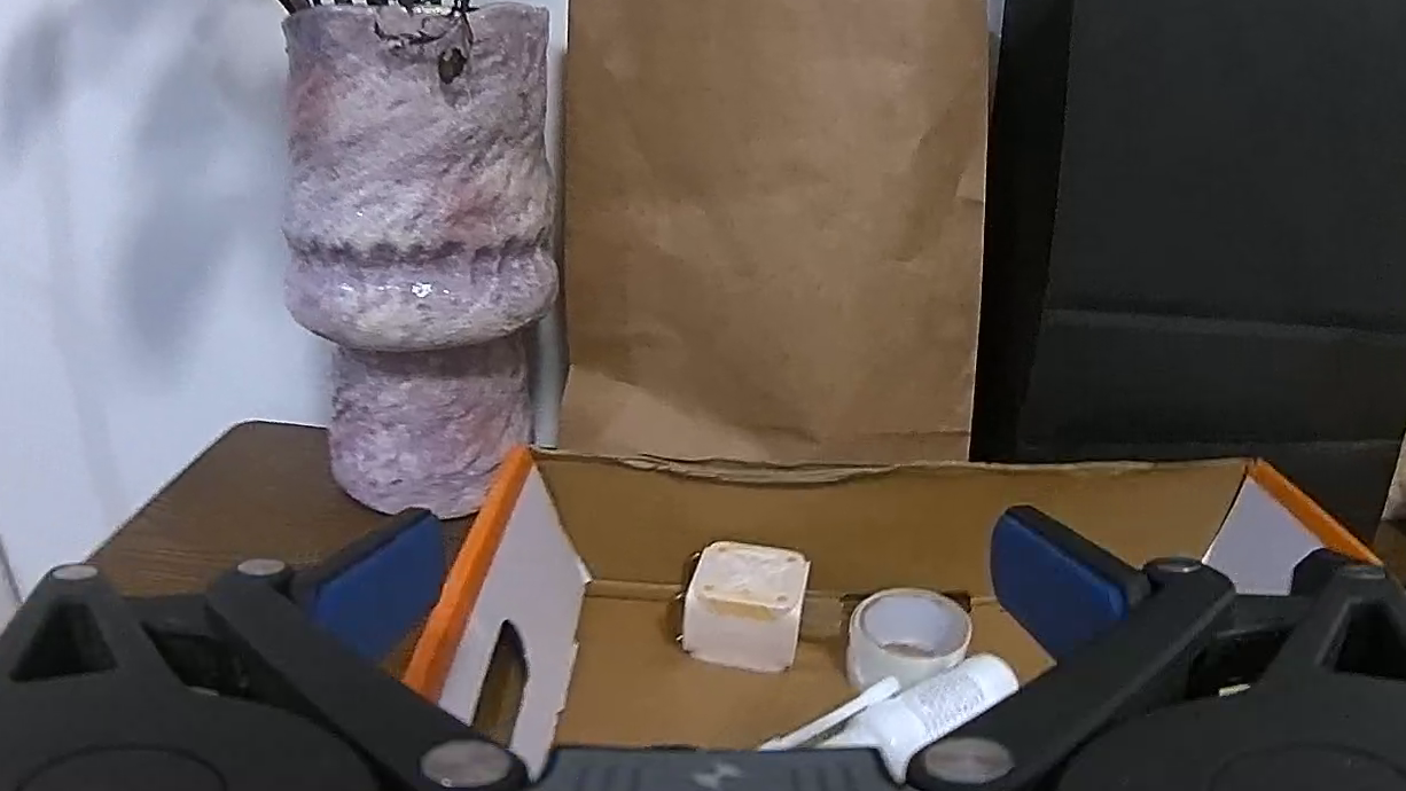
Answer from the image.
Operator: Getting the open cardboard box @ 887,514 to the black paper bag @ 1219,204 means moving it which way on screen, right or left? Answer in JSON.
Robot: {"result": "right"}
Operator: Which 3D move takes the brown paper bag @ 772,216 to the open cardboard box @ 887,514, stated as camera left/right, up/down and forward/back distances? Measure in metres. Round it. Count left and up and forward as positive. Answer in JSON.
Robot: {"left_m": -0.04, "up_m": -0.13, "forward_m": -0.06}
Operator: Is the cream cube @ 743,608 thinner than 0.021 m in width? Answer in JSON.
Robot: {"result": false}
